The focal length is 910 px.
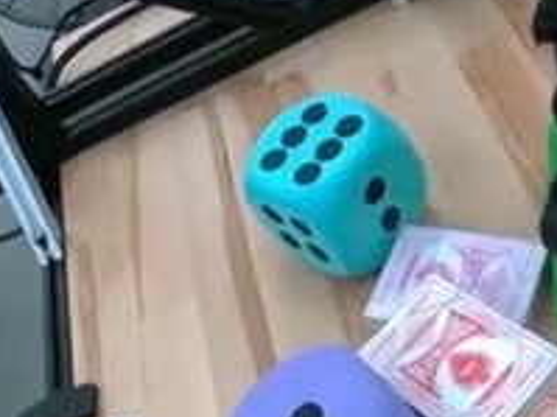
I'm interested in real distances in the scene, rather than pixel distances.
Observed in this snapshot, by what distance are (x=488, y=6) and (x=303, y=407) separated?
1.224 ft

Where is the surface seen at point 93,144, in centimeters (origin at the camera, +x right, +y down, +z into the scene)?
(-15.2, -5.1, 76.9)

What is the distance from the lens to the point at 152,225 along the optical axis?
0.674 m

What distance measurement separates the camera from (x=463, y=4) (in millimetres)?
685

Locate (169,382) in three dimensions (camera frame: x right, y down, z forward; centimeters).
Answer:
(-6.8, 11.0, 57.0)

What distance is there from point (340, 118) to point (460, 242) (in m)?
0.099

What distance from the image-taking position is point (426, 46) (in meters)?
0.673

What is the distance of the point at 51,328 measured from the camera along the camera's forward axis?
64.9 cm

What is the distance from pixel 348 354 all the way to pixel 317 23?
36.9 cm

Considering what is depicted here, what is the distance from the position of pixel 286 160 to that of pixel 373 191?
0.174ft

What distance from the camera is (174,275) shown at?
0.629m

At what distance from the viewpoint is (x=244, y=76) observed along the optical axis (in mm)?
741

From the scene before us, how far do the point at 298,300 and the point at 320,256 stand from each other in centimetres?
3.7

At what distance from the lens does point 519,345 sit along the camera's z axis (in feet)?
1.450

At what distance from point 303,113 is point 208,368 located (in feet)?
0.548

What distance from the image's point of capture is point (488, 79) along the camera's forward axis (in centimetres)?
62.5

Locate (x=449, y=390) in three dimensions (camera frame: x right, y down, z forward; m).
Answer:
(0.085, 0.091, 0.443)

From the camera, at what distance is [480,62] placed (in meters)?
0.638
